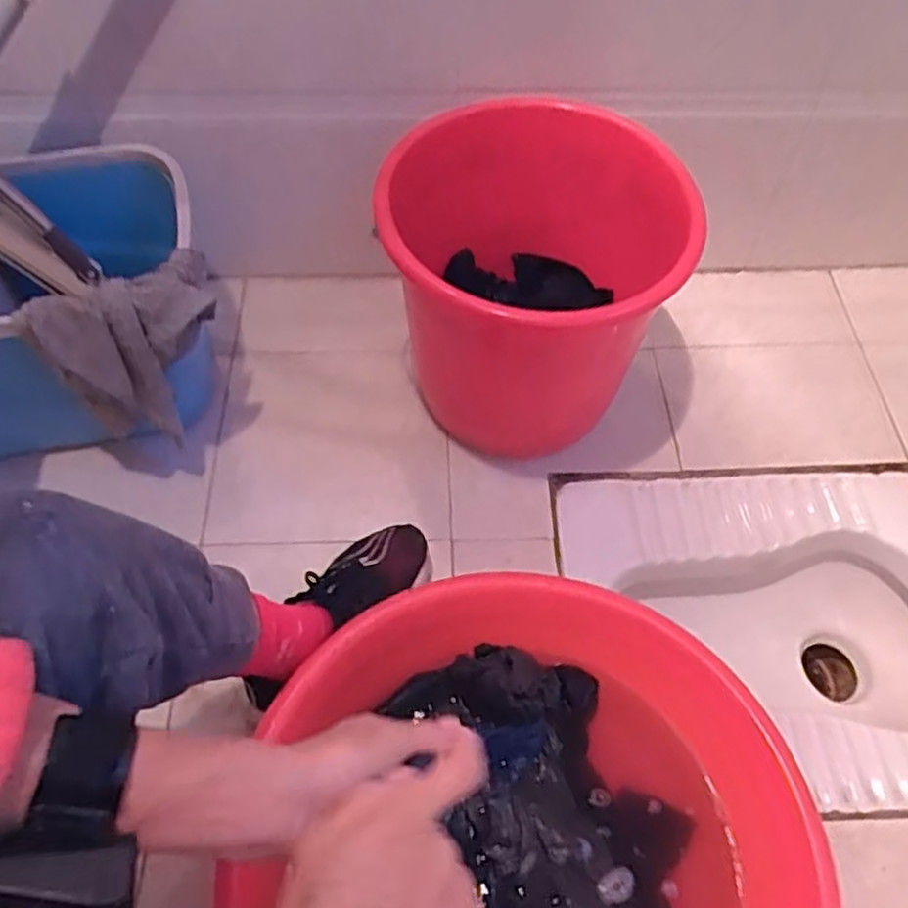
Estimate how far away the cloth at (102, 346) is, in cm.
80.4
